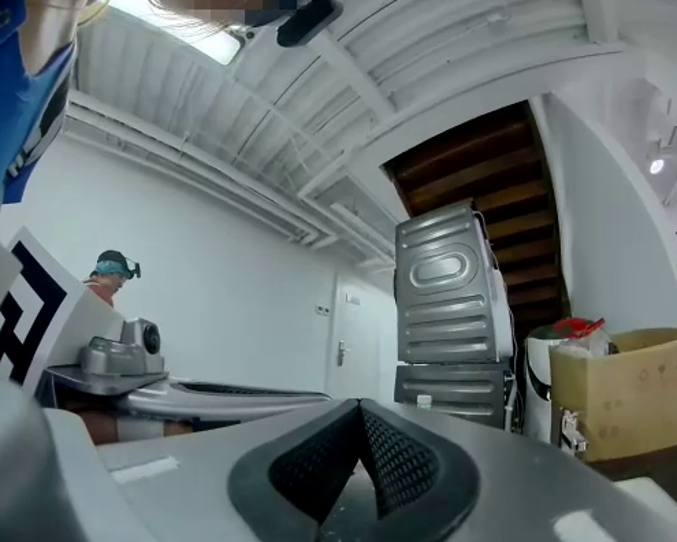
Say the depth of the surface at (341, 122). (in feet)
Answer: 5.1
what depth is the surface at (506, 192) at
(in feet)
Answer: 4.5
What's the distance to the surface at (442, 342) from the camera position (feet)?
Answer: 2.7
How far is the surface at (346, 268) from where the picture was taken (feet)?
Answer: 10.0
